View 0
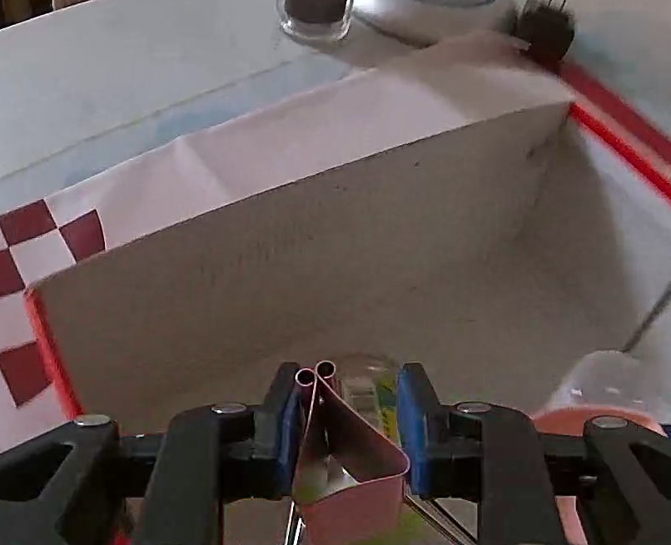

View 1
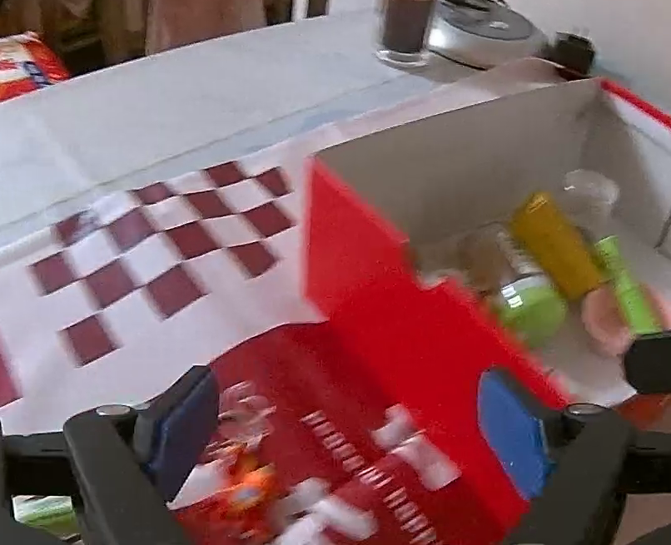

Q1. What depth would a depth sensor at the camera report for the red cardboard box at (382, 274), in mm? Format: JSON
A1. {"estimate_mm": 313}

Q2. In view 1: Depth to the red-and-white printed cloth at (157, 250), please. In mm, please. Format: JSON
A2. {"estimate_mm": 407}

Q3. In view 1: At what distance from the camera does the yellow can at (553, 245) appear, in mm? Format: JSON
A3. {"estimate_mm": 389}

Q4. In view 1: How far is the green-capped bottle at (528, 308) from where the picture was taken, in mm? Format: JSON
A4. {"estimate_mm": 355}

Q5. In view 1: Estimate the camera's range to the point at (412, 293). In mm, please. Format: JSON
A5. {"estimate_mm": 296}

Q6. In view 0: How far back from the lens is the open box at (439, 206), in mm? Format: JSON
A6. {"estimate_mm": 303}

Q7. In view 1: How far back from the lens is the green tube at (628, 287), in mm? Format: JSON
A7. {"estimate_mm": 383}

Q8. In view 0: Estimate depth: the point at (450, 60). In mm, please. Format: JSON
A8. {"estimate_mm": 497}

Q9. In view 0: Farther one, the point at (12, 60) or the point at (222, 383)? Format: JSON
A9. {"estimate": "point at (12, 60)"}

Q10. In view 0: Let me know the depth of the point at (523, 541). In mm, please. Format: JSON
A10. {"estimate_mm": 64}

